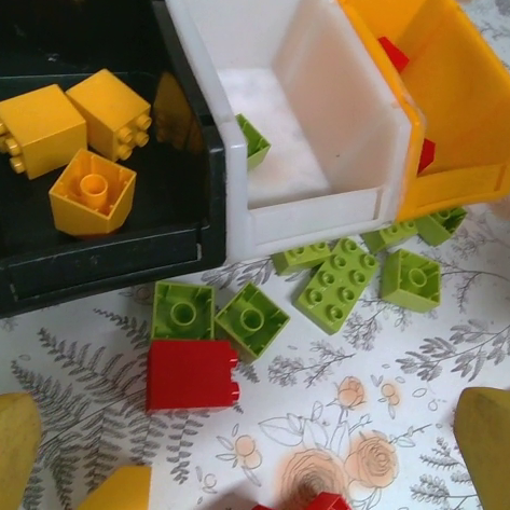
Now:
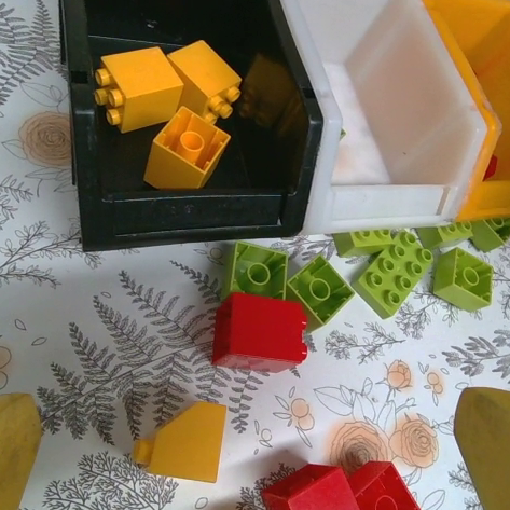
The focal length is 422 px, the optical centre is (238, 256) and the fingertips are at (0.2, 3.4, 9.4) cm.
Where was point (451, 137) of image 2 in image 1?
[377, 137]
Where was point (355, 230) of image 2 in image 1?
[287, 249]
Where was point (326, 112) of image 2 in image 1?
[227, 137]
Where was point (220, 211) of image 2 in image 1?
[131, 256]
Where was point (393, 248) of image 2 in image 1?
[333, 259]
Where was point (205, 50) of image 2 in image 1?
[108, 79]
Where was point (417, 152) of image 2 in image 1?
[349, 154]
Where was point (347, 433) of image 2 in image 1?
[298, 464]
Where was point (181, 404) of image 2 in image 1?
[115, 463]
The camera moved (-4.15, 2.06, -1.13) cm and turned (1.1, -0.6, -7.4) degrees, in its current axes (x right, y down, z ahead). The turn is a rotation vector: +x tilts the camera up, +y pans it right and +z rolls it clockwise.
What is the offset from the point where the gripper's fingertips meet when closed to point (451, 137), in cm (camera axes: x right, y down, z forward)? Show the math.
Same point in image 1: (377, 137)
Lens distortion: small
Corrected for the turn = (377, 137) rotated by (-1.1, 0.6, 7.4) degrees = (395, 164)
Shift in x = 395 - 451 = -56 px
Pixels from centre = 395 - 238 = 157 px
Depth = (focal length * move right - pixels from centre * move ahead) / shift = (422 * (-4.15) - 157 * (-1.13)) / (-56) = (-1751.3 - (-177.41)) / (-56) = -1573.89 / (-56) = 28.1 cm
Right of the camera ~ 14.4 cm
Down from the camera ~ -8.0 cm
Offset = (right, down, depth) - fingertips = (14.4, -8.0, 28.1) - (0.2, 3.4, 9.4) = (14.2, -11.4, 18.7) cm
If I closed now, would that point be between the fingertips? no
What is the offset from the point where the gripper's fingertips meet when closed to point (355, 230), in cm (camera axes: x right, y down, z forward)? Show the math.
Same point in image 1: (287, 249)
Lens distortion: small
Corrected for the turn = (287, 249) rotated by (-1.1, 0.6, 7.4) degrees = (291, 264)
Shift in x = 291 - 355 = -64 px
Pixels from centre = 291 - 238 = 53 px
Depth = (focal length * move right - pixels from centre * move ahead) / shift = (422 * (-4.15) - 53 * (-1.13)) / (-64) = (-1751.3 - (-59.89)) / (-64) = -1691.41 / (-64) = 26.4 cm
Right of the camera = (x - centre x) * depth / focal length = (355 - 238) * 26.4 / 422 = 7.3 cm
Down from the camera = (y - centre y) * depth / focal length = (230 - 256) * 26.4 / 422 = -1.6 cm
Offset = (right, down, depth) - fingertips = (7.3, -1.6, 26.4) - (0.2, 3.4, 9.4) = (7.1, -5.0, 17.0) cm
If I closed now, would that point be between the fingertips? no
